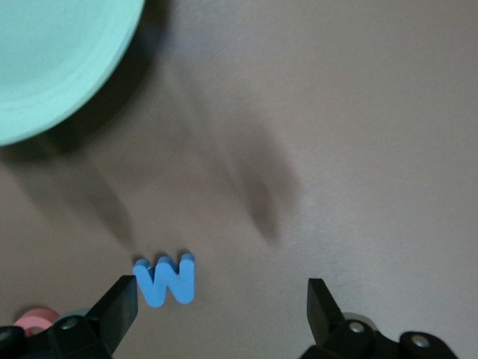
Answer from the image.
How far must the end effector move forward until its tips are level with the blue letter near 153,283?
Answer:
2.1 cm
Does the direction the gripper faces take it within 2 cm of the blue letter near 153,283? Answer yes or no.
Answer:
no
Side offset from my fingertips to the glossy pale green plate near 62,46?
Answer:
left 8.2 cm
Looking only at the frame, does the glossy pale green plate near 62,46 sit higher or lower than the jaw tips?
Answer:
higher
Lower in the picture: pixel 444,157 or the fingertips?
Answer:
the fingertips
